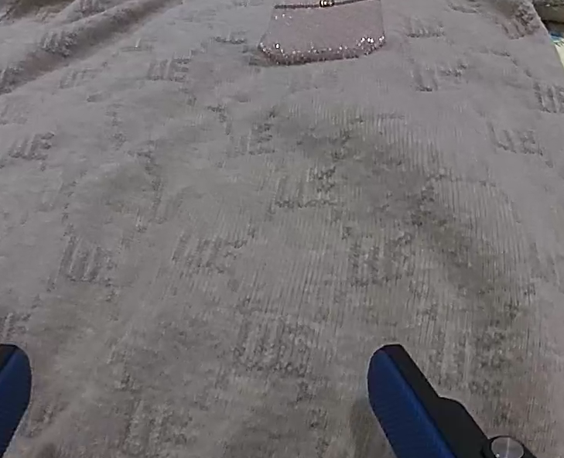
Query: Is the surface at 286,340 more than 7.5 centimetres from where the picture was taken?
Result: yes
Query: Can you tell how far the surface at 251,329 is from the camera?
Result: 15.0 centimetres
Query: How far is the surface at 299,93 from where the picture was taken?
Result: 22.9 centimetres
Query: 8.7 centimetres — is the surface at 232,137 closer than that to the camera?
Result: no
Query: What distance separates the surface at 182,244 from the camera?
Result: 17.8 centimetres
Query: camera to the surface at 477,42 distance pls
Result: 23.9 centimetres
